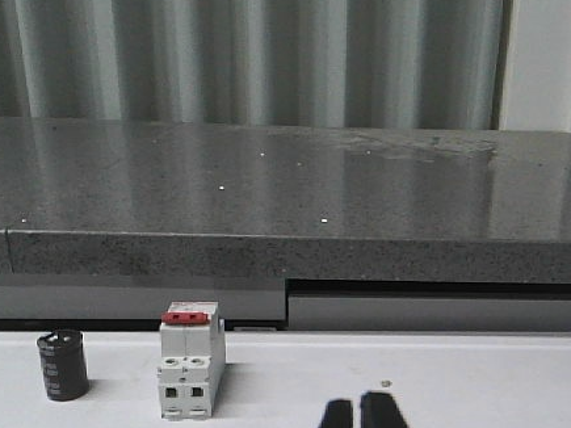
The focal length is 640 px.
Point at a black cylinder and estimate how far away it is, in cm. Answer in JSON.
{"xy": [61, 365], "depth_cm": 47.1}
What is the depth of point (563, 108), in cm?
110.8
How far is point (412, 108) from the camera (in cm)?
108.4
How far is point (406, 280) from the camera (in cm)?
56.4
